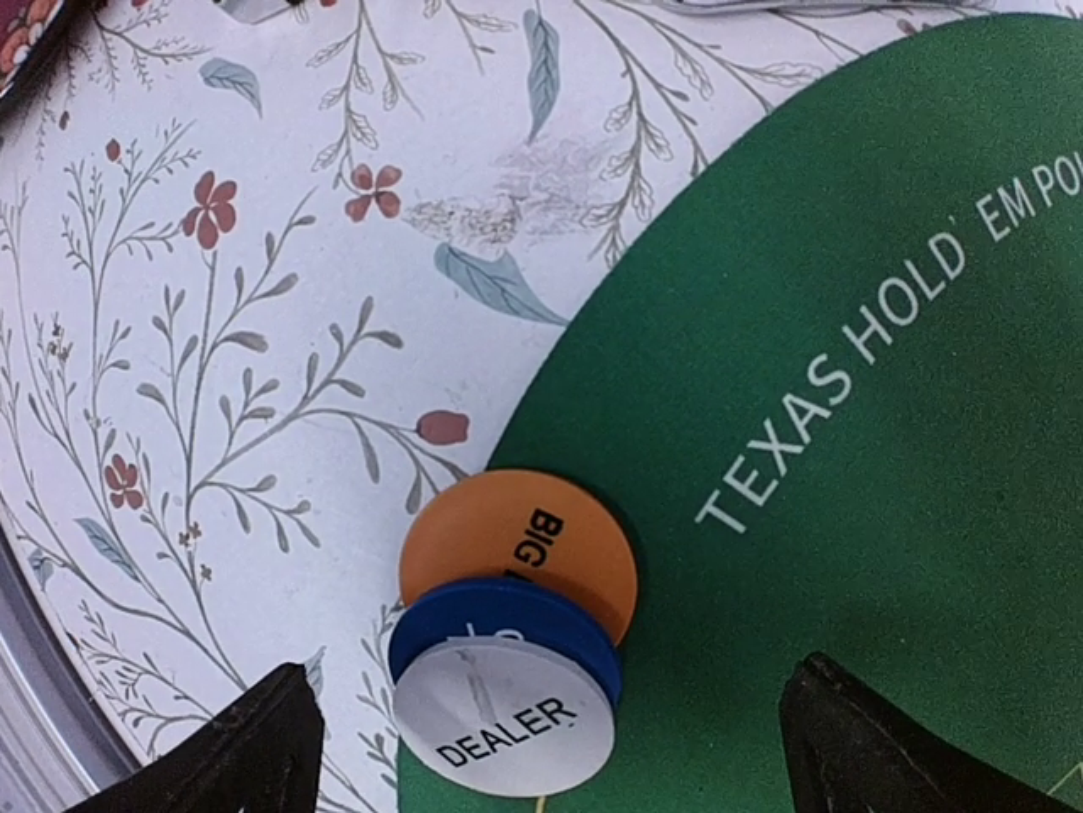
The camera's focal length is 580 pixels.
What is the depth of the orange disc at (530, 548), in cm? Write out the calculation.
Real size ≈ 4.5 cm
Edges: (411, 526), (634, 568)
Size in pixels = sqrt((634 - 411)^2 + (568 - 526)^2) = 227 px
Distance from the camera = focal length * real size / size in pixels = 580 * 4.5 / 227 = 11.5 cm
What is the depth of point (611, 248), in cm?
11.3
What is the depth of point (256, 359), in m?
0.12
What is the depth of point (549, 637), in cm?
10.4
